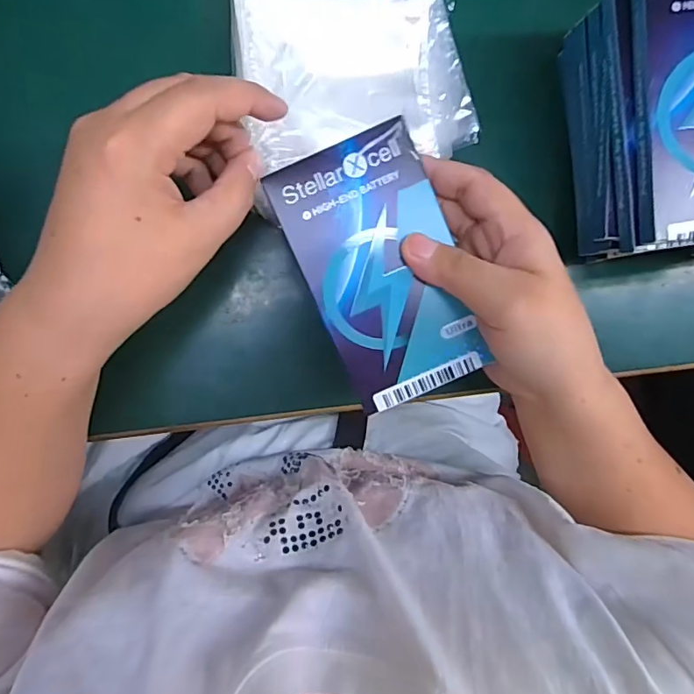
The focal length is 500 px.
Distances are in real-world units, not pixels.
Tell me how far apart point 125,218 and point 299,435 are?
0.219 meters

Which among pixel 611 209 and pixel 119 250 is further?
pixel 611 209

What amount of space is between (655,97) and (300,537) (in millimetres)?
275

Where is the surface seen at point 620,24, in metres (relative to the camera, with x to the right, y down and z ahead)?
(0.136, -0.160, 0.247)

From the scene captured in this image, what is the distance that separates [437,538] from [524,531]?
0.141 feet

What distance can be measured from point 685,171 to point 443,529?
210 mm

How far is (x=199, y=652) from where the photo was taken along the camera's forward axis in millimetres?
197

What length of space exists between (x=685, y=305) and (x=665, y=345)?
3.1cm

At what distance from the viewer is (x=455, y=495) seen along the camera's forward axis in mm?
268

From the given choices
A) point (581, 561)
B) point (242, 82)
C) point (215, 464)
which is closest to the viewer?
point (242, 82)

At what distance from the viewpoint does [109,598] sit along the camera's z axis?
0.686 feet

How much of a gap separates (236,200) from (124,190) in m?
0.052

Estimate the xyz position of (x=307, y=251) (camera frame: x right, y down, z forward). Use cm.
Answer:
(-2.0, -4.8, 25.1)

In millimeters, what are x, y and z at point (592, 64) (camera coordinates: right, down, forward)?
(137, -158, 277)

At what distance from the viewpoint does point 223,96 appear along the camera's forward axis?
200 mm

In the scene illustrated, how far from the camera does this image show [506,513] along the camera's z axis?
0.256 m

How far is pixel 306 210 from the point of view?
247 mm

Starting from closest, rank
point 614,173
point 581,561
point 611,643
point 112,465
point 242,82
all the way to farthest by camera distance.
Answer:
1. point 611,643
2. point 242,82
3. point 581,561
4. point 614,173
5. point 112,465

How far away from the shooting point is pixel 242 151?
0.239 m

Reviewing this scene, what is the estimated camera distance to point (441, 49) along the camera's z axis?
0.307 metres

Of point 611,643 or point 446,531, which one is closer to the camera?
point 611,643

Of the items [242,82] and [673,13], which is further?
[673,13]

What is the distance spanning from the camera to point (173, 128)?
0.623 ft
